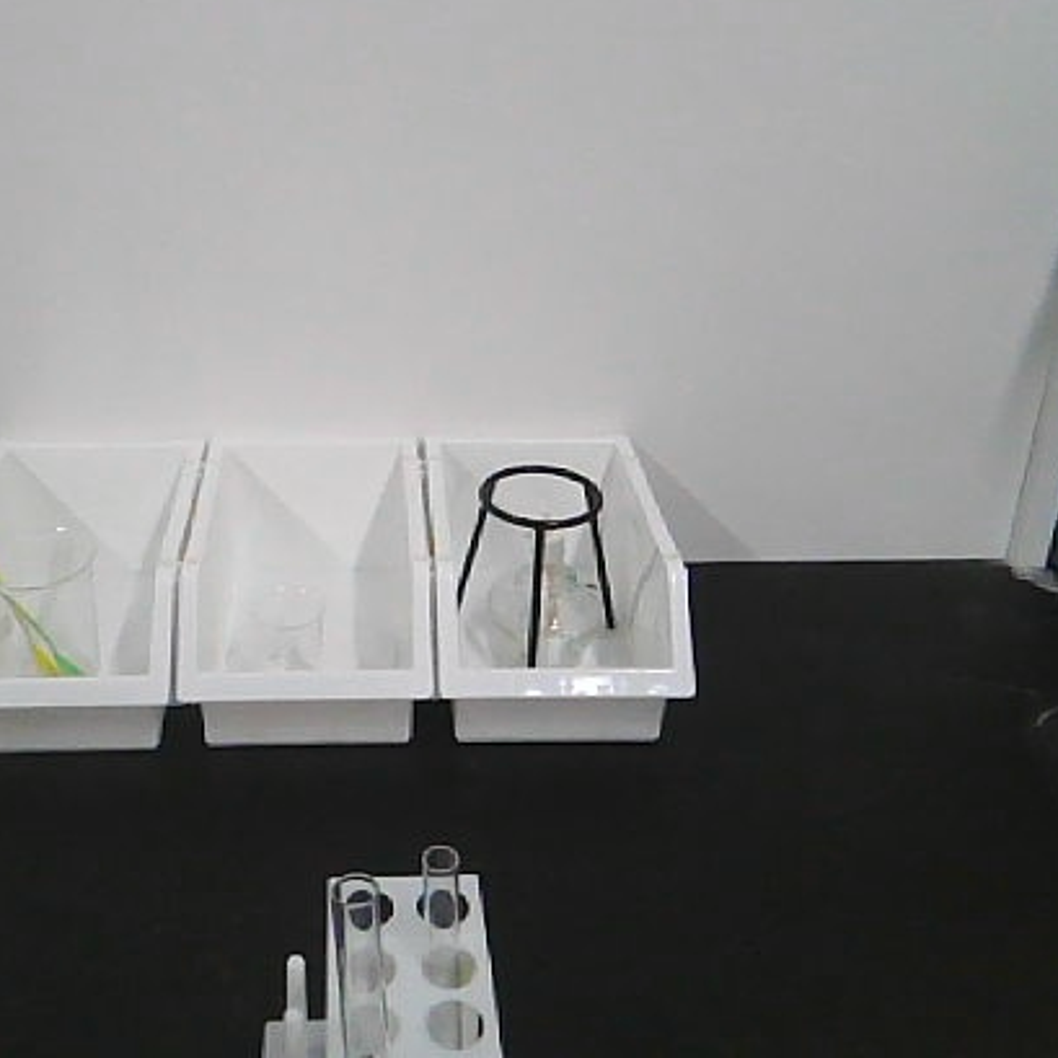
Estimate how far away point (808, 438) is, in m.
0.96
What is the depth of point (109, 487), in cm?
94.3
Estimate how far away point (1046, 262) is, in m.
0.91
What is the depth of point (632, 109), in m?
0.86
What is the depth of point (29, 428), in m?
0.94
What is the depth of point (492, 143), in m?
0.86
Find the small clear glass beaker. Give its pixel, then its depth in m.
(293, 614), 0.920 m
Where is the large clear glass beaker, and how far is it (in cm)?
(45, 580), 95.7 cm
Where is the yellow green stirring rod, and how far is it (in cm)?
(50, 655), 86.0 cm
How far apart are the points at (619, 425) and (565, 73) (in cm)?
26.0
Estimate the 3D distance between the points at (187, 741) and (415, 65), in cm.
46.4
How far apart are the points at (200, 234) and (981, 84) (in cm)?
54.0
